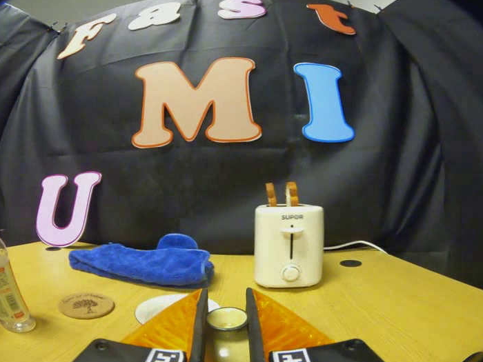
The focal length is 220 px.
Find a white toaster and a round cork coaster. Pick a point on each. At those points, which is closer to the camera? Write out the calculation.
White toaster: pixel (288, 245), depth ≈ 36.5 cm
Round cork coaster: pixel (86, 305), depth ≈ 25.0 cm
Compare the depths: 25.0 < 36.5
Closer to the camera: round cork coaster
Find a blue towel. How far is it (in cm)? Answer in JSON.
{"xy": [143, 263], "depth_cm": 42.9}
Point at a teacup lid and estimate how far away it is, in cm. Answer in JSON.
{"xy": [227, 320], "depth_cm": 11.3}
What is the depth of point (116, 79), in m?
0.614
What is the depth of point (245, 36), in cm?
59.9
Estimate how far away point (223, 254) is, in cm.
66.5
